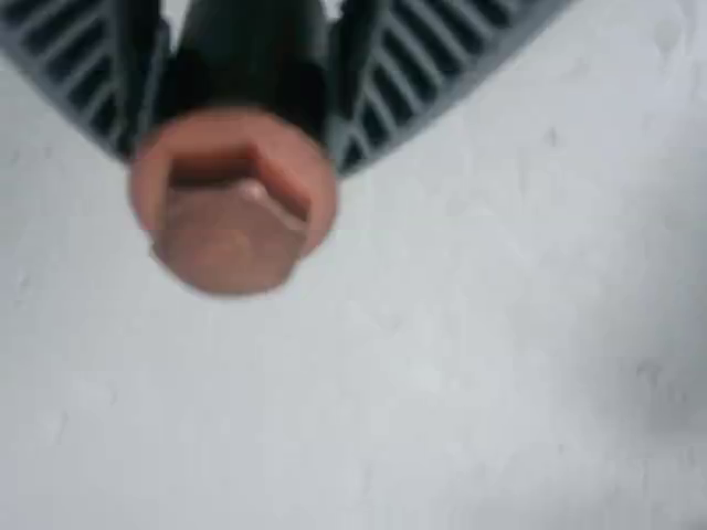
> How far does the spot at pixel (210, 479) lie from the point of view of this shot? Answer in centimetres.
Its depth is about 24.5 centimetres.
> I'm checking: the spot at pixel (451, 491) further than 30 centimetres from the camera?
nope
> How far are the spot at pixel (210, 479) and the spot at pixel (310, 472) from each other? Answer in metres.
Somewhere around 0.049 metres.
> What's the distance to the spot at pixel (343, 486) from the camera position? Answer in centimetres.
I'd estimate 24.2 centimetres.
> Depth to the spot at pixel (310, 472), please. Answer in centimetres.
The spot at pixel (310, 472) sits about 24.4 centimetres away.
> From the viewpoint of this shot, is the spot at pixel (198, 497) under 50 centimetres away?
yep
